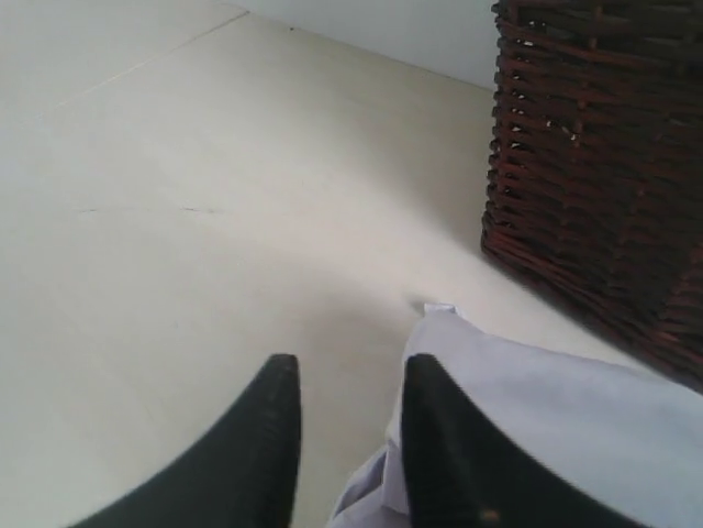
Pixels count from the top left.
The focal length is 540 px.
Ignoring sideways offset, the basket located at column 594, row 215 is ahead of the fingertips along the gripper's pointing direction by 212 millimeters.
To line the gripper up with the white cloth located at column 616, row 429, it needs to move 168 millimeters to the right.
The forward distance from the fingertips along the approach axis to the white cloth is 174 millimeters.
In the gripper's camera frame, the direction toward the white cloth is down.
Centering the tool tip on the basket calls for a sideways translation of 152 millimeters to the right.
